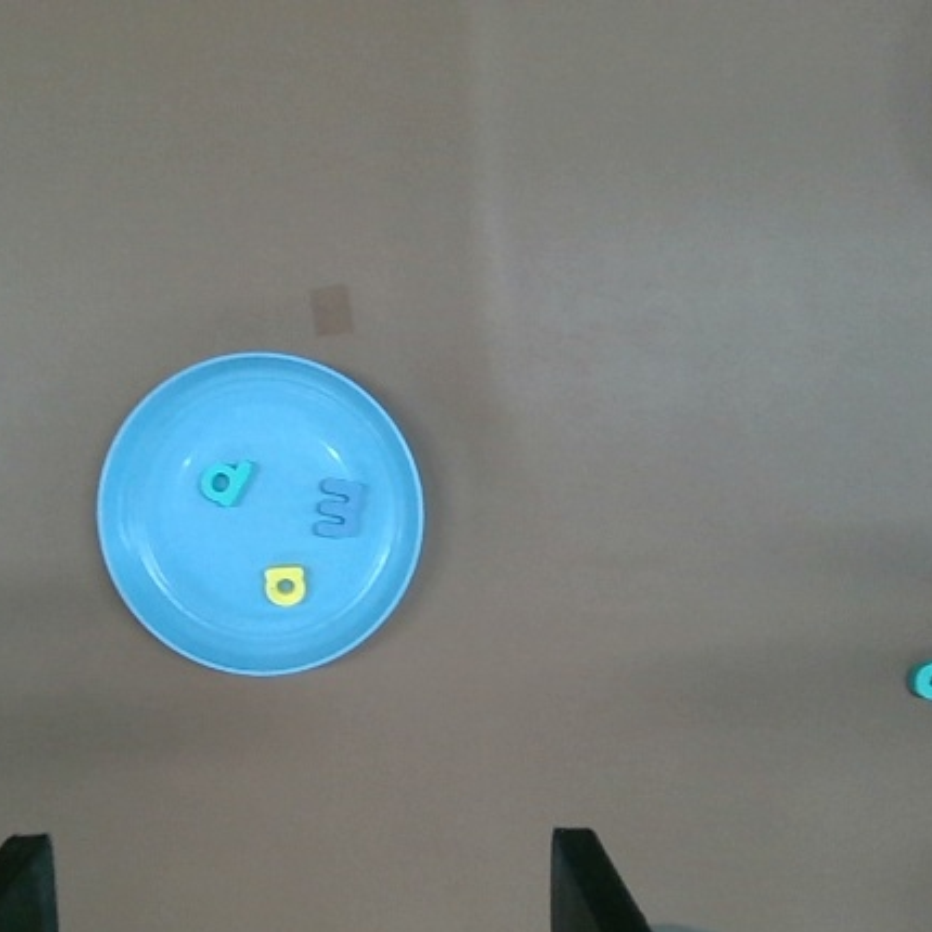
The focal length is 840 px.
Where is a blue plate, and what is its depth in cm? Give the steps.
Location: (259, 488)
Opposite edges: (98, 514), (423, 514)
Size in pixels = 423 - 98 = 325 px
Actual size ≈ 19.8 cm
Depth = focal length · actual size / size in pixels = 840 · 19.8 / 325 = 51.2 cm
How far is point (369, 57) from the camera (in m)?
0.509
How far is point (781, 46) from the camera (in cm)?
51.4
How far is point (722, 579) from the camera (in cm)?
54.9
